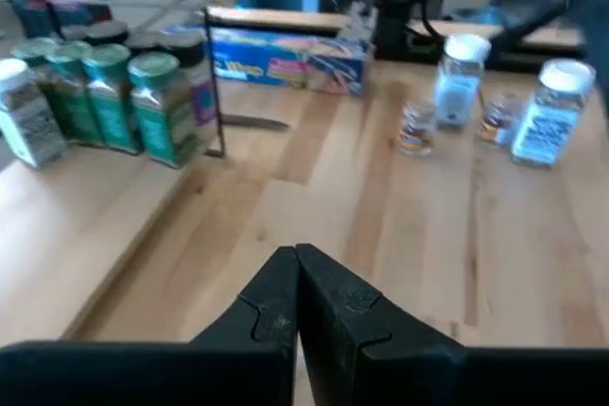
### If you stood behind the lens, would the white-lidded jar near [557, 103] be on your right compared to the white lid near [1, 75]?
Yes

### To put a marker next to the smooth round lid near [466, 46] on the side nearest the green lid near [154, 66], should it go on the right or left of the smooth round lid near [466, 46] in the photo?
Left

### If you stood in front of the camera, facing it, which way, left or right, would you turn your head to look straight at the green lid near [154, 66]?
Right

### Sweeping a vertical line from the image's left edge toward its right, would it reach the white-lidded jar before the white lid near [1, 75]?
No

